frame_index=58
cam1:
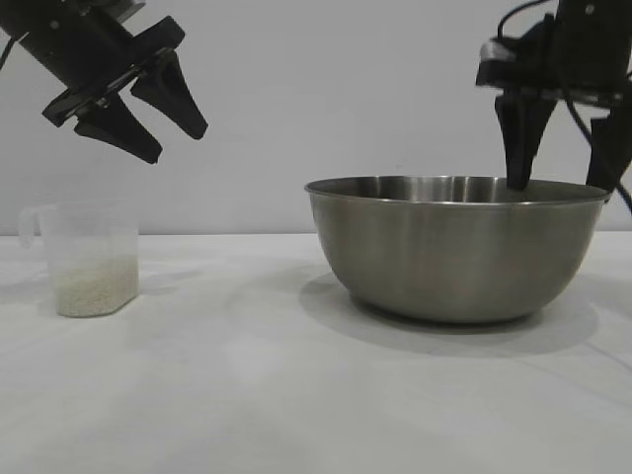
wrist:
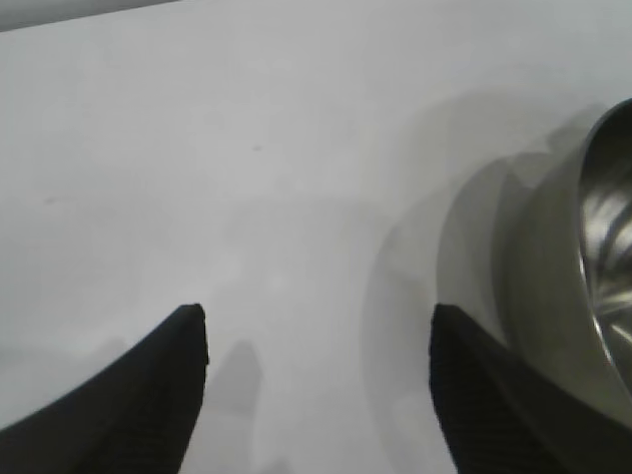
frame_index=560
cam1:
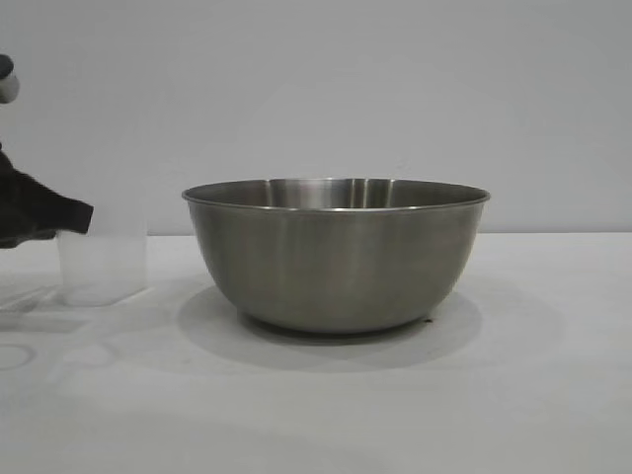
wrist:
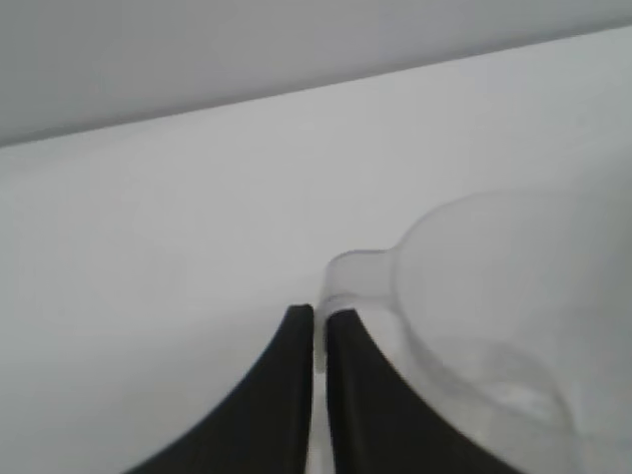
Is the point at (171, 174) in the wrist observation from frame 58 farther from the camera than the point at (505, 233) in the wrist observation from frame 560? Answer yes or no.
yes
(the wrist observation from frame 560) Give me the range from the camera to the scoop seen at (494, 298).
approx. 20.6 centimeters
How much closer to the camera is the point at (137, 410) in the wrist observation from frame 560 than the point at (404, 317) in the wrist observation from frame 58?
11.3 centimeters
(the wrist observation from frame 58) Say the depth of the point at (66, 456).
approx. 6.5 centimeters
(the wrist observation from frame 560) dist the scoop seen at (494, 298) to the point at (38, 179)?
approx. 25.1 centimeters
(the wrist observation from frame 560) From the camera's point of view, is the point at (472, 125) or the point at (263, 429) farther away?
the point at (472, 125)
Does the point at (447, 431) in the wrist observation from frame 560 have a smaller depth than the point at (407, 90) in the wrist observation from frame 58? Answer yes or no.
yes
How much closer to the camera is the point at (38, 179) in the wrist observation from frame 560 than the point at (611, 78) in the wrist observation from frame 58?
16.4 centimeters
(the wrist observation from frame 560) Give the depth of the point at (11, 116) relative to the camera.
approx. 33.2 centimeters
